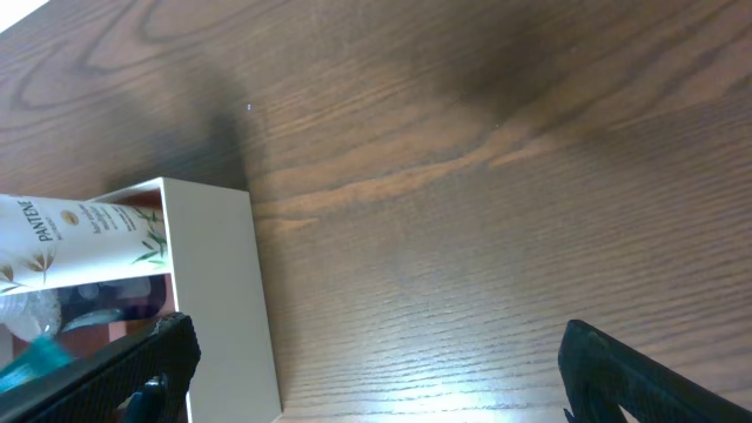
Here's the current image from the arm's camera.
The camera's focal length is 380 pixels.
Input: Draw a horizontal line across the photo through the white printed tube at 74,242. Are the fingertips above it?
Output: no
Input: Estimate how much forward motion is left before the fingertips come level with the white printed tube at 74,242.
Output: 11.3 cm
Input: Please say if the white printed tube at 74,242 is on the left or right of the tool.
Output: left
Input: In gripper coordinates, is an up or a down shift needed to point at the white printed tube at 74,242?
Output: down
